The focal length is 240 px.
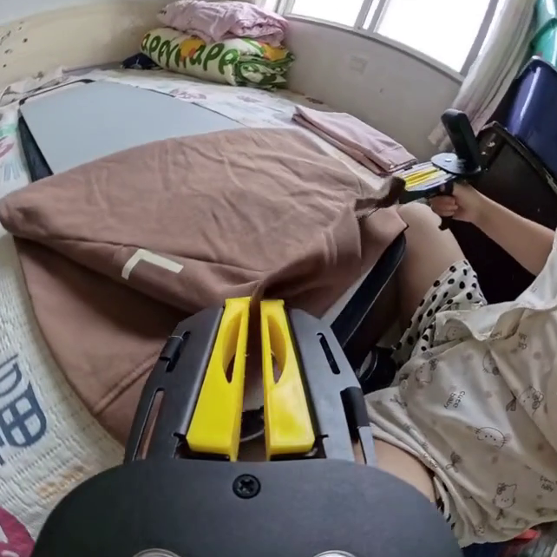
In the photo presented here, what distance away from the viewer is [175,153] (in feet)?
0.983

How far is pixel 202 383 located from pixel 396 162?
75.4 centimetres

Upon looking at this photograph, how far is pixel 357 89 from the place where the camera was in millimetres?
1080

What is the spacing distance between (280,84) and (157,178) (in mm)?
1413

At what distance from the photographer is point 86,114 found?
39.8 cm

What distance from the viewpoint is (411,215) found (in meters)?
0.477

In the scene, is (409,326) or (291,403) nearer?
(291,403)

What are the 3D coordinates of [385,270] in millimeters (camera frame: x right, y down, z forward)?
(136, -12, 296)

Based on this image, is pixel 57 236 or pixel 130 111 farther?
pixel 130 111

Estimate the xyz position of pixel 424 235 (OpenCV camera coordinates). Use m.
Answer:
(0.299, -0.090, 0.449)

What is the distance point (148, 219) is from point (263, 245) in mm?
116

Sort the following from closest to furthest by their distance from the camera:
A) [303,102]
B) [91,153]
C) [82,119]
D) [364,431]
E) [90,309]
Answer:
[364,431] < [90,309] < [91,153] < [82,119] < [303,102]

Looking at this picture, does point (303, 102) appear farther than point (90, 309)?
Yes

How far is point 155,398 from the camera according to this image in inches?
2.68

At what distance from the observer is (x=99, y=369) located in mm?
128

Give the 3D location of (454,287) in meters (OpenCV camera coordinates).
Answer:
(0.314, 0.011, 0.375)

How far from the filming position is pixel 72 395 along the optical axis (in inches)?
4.69

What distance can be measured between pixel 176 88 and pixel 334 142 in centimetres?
65.4

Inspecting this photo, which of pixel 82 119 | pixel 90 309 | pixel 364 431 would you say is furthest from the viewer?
pixel 82 119

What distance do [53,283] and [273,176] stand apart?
0.945ft

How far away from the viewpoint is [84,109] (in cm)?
41.9

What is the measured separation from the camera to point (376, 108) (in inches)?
42.57

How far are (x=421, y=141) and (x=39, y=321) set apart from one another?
1.477 meters
